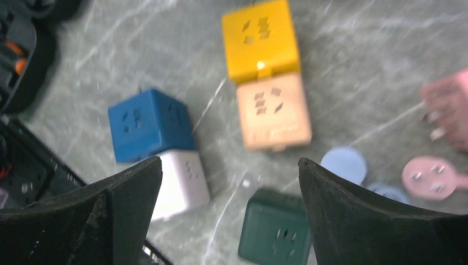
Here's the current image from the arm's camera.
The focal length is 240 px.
From where this photo was taken, how far away is the yellow cube at column 260, row 42?
=> Roughly 194 millimetres.
What's the grasp width for the tan cube at column 274, row 112?
=> Probably around 55 millimetres.
Give the depth of the blue cube plug relative to the camera.
=> That's 223 millimetres.
